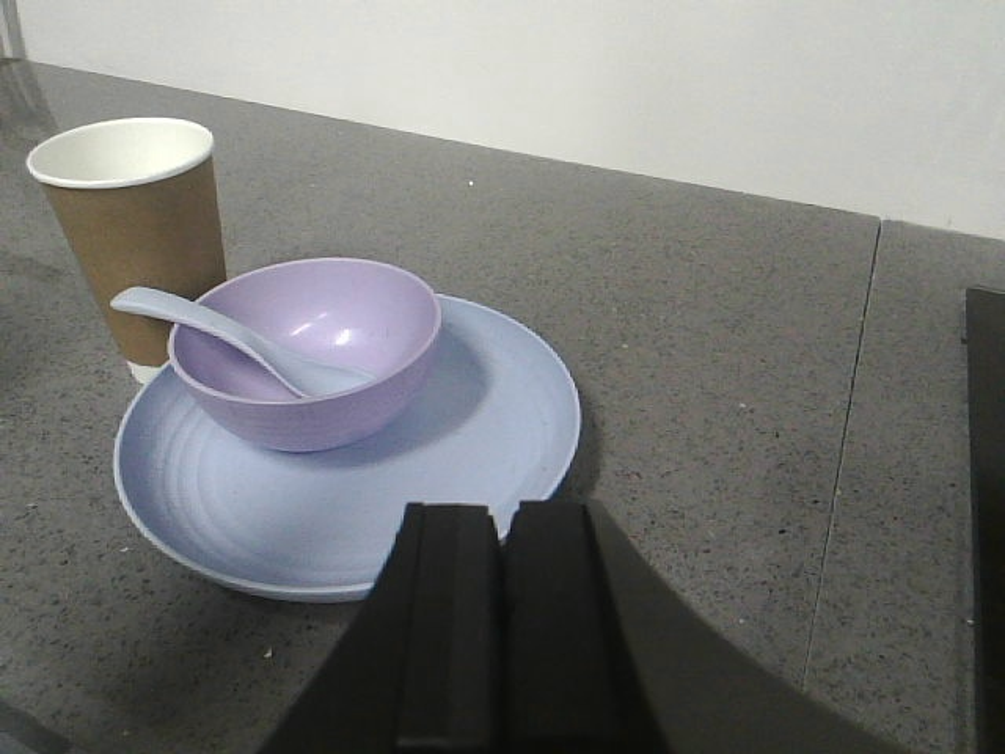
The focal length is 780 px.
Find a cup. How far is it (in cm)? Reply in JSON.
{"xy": [131, 184], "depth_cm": 36.5}
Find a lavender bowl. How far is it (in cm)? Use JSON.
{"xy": [365, 314], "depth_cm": 44.2}
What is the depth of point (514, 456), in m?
0.386
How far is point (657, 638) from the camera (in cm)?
8.0
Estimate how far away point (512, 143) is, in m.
0.746
